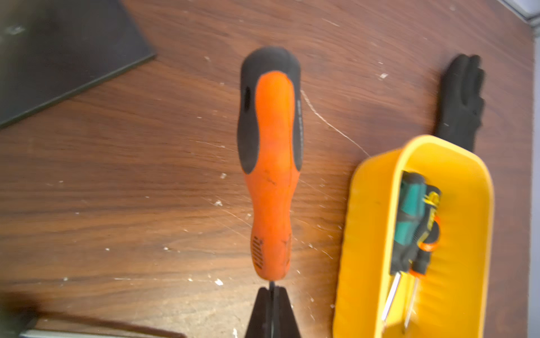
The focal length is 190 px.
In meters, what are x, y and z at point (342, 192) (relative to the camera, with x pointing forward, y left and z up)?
(0.223, -0.084, -0.011)

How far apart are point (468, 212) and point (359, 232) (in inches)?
6.34

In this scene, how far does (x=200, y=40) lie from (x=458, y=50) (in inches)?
15.95

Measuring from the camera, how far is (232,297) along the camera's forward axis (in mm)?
177

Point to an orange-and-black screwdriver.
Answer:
(270,175)

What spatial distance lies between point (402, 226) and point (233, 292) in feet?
0.563

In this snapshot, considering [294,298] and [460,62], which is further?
[460,62]

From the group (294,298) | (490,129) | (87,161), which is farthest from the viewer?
(490,129)

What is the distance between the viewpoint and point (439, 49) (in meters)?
0.292

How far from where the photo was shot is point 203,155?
0.168 meters

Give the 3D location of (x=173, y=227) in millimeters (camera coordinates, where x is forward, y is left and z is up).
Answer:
(160, 82, -35)

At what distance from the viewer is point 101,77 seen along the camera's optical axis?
138mm

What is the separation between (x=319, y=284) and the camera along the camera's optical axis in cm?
21.1

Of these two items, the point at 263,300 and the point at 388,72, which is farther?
the point at 388,72

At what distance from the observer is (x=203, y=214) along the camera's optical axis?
168mm

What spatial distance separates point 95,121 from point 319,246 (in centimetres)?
22.5

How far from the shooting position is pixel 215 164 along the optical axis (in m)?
0.172

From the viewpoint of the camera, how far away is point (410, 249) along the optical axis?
21.7 cm
